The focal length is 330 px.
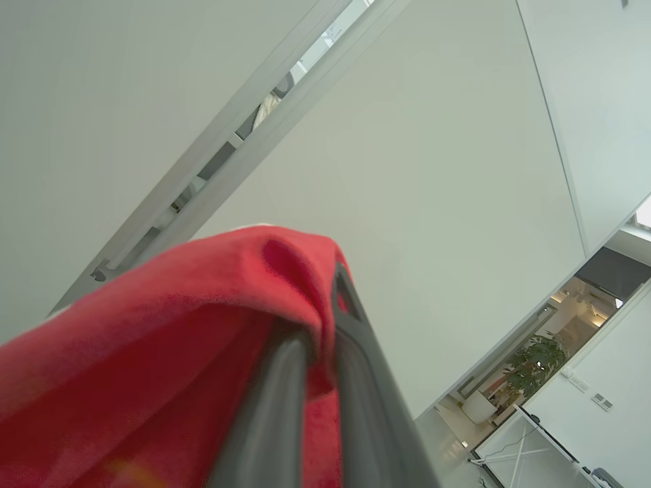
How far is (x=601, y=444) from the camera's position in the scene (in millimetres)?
2691

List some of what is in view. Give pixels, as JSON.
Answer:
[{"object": "red garment", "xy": [146, 352]}]

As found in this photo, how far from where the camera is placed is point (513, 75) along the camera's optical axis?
0.602 metres

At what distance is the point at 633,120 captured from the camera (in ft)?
2.604

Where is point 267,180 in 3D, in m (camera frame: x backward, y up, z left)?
(-0.514, 0.099, 0.090)

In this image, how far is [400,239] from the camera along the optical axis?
26.97 inches

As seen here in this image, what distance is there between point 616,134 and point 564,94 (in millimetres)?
259

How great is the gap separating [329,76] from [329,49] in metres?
0.034

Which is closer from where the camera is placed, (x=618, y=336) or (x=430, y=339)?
(x=430, y=339)

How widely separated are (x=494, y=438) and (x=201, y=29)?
13.273 feet

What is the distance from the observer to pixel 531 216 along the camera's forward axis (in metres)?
0.828

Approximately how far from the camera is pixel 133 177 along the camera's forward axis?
1.435 ft

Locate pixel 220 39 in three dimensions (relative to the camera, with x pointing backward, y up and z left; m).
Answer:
(-0.404, 0.256, 0.131)

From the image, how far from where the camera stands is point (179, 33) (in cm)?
38.2

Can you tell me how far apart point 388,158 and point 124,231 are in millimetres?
437

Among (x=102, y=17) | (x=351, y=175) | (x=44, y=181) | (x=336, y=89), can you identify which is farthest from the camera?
(x=351, y=175)

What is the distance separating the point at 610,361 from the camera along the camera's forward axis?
3.001m

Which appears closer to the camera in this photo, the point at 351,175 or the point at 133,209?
the point at 133,209
